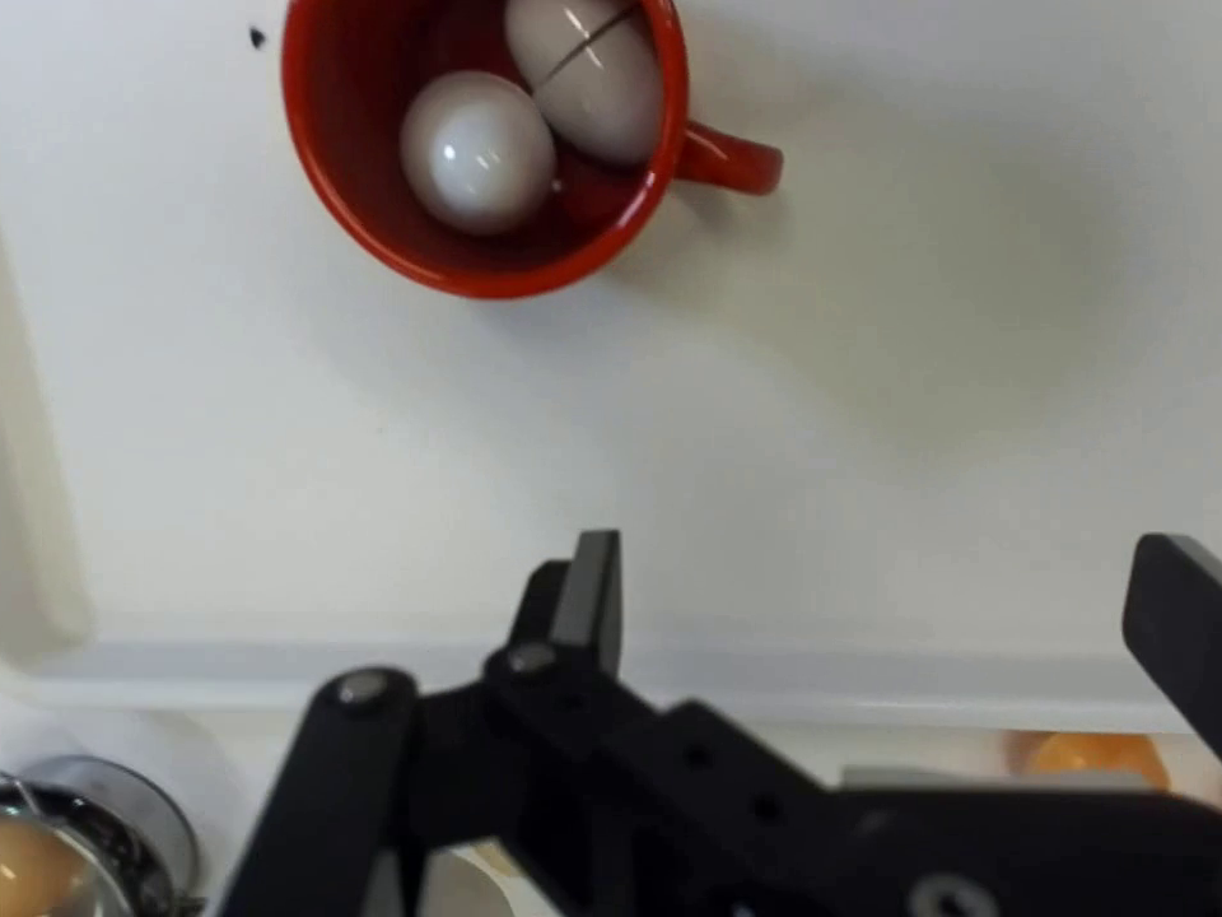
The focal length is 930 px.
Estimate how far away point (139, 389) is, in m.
0.325
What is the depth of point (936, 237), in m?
0.280
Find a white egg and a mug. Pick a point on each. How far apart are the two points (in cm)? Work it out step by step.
White egg: at (475, 138), depth ≈ 23.4 cm
Mug: at (368, 49), depth ≈ 23.2 cm
Gap across the image ≈ 3.4 cm
Depth gap = 23.4 - 23.2 = 0.2 cm
Distance = √(gap across the image² + depth gap²) = √(3.4² + 0.2²) = 3.4 cm
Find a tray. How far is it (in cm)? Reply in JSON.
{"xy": [1097, 310], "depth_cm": 28.1}
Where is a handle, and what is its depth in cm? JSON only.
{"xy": [736, 163], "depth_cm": 22.4}
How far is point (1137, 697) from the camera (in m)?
0.306
